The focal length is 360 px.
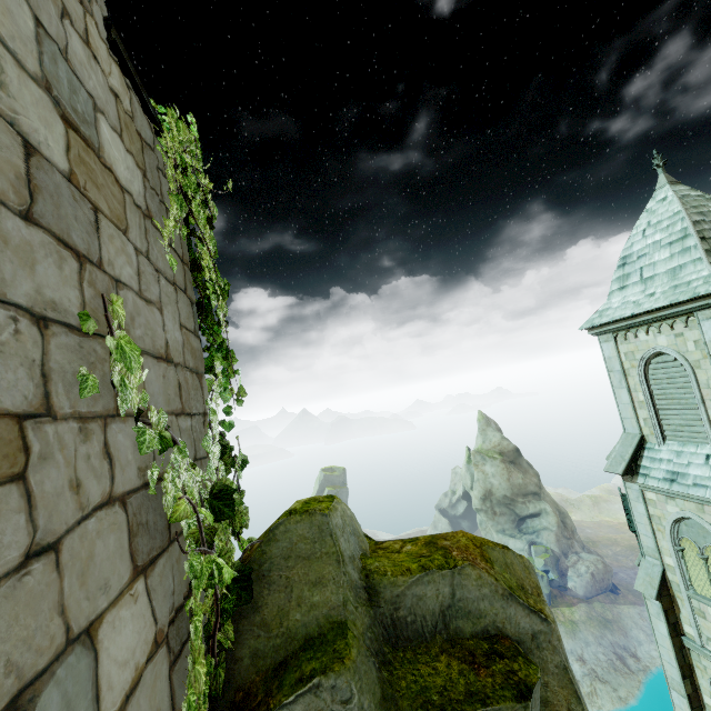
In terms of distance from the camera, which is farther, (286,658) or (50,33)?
(286,658)

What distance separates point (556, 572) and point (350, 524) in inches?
2720

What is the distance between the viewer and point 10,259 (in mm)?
1153

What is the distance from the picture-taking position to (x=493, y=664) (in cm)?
206

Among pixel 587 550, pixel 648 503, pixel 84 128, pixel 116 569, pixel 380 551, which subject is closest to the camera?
pixel 116 569

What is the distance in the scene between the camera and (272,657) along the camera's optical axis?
6.97 ft

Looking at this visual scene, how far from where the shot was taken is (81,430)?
1375mm

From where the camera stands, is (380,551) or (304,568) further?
(380,551)

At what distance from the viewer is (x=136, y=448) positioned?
1.76 metres

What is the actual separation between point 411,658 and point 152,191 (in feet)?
12.2

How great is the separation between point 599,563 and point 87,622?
75.1 metres

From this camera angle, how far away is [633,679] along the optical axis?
146 feet

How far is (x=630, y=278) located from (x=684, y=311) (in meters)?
3.10

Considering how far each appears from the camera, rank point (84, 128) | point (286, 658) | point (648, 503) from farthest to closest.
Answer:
point (648, 503), point (286, 658), point (84, 128)

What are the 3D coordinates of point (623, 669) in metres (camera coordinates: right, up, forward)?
(34.41, -40.25, 45.59)

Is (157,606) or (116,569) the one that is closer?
(116,569)

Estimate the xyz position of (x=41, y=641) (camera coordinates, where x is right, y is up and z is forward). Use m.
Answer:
(-0.90, -0.82, 1.02)

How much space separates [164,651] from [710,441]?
1705cm

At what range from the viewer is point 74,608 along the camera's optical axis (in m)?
1.16

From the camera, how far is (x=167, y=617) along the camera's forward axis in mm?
1759

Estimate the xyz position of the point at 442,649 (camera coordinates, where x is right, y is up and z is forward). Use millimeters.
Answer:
(548, -1845, 2232)

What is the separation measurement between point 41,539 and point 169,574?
3.26 feet

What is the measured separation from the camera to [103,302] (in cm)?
168
